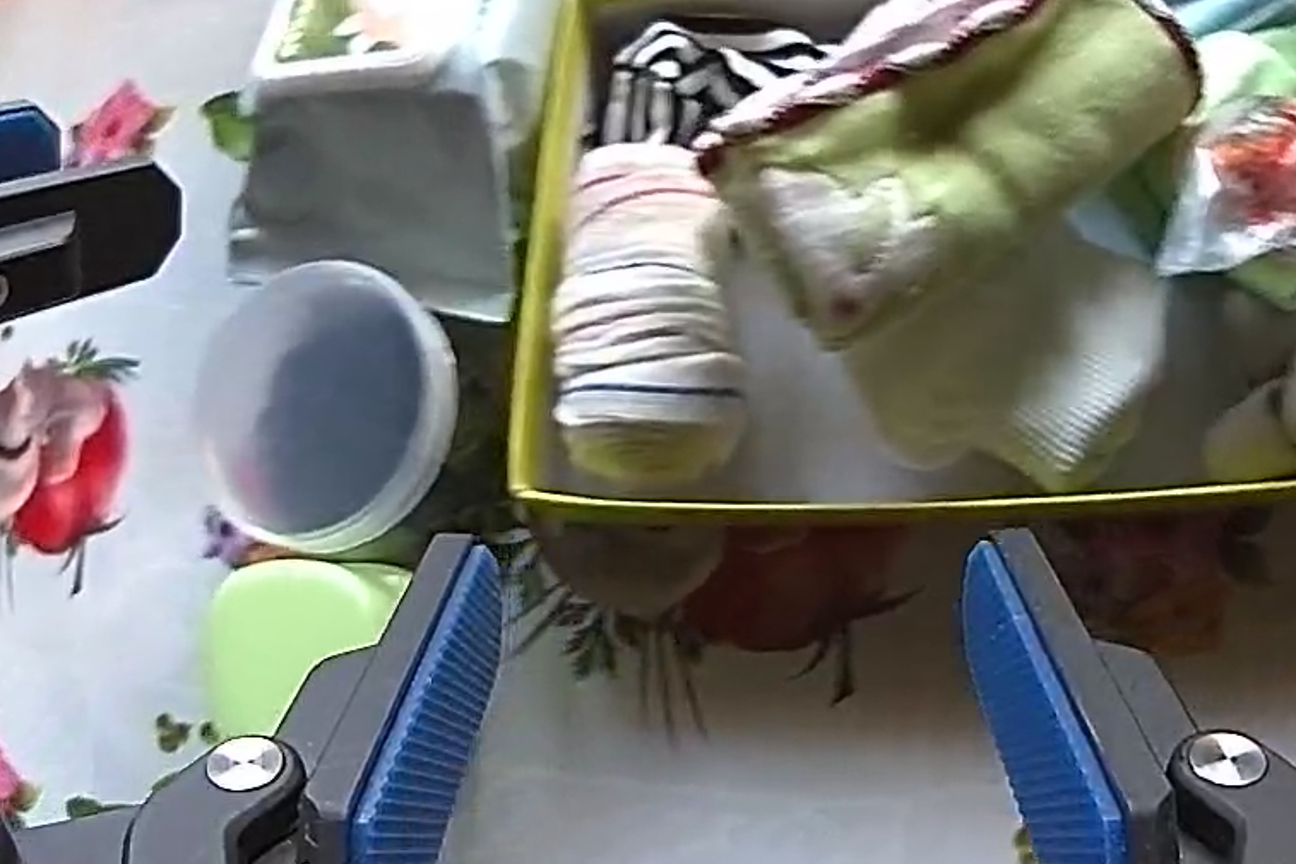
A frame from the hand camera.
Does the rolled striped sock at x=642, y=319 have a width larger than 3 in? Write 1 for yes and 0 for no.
0
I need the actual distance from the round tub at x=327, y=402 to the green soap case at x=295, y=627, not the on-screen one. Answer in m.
I'd say 0.054 m.
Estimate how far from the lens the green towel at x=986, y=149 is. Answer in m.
It's 0.213 m away.
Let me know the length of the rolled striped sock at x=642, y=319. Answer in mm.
84 mm.
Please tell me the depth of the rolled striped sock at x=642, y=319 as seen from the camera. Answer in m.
Maybe 0.241 m.
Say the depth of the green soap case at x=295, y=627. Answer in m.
Approximately 0.210 m.
